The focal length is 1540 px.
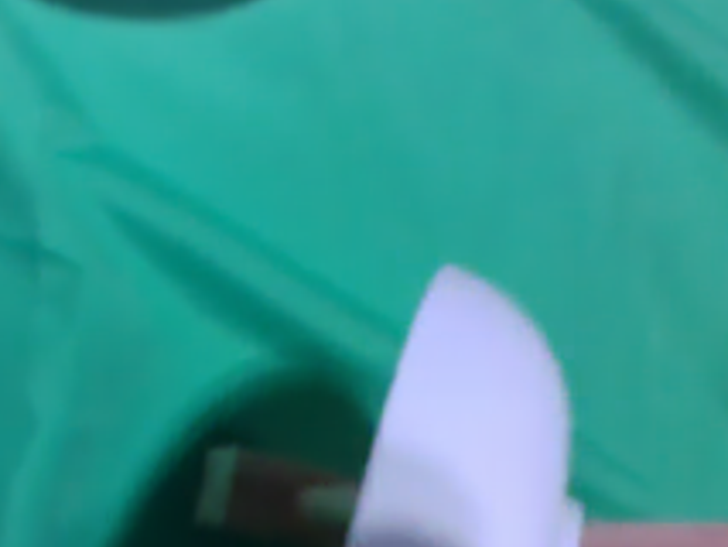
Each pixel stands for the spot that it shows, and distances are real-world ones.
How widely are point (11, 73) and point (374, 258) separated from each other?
10.4 cm

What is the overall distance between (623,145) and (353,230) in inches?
3.48

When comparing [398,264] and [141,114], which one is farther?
[398,264]

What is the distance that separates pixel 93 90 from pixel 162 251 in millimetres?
42

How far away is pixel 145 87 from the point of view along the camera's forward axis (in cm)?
37.6

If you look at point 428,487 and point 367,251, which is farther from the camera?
point 367,251

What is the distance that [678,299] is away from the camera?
1.456 ft

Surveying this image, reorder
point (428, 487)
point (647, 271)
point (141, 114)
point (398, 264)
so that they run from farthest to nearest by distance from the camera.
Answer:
point (647, 271) → point (398, 264) → point (141, 114) → point (428, 487)

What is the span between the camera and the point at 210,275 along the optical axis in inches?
14.79

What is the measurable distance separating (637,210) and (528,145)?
0.127ft

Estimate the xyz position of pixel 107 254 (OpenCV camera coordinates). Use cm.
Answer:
(-6.1, -0.5, 36.4)

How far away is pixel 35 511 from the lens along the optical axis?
0.35 metres

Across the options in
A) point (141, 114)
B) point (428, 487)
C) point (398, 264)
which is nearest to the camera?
point (428, 487)

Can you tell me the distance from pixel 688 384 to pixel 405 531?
0.811 feet

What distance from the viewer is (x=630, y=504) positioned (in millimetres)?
428

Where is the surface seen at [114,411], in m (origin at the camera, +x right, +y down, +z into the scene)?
(-0.059, 0.033, 0.361)

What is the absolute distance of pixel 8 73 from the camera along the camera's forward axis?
356 mm

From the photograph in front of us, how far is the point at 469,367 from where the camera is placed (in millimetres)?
237

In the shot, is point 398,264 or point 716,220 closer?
point 398,264

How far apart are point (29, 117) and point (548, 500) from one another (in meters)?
0.17

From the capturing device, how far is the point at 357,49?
40.4cm

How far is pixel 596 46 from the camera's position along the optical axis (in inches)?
17.35

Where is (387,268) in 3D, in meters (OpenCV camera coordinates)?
(0.006, -0.001, 0.401)
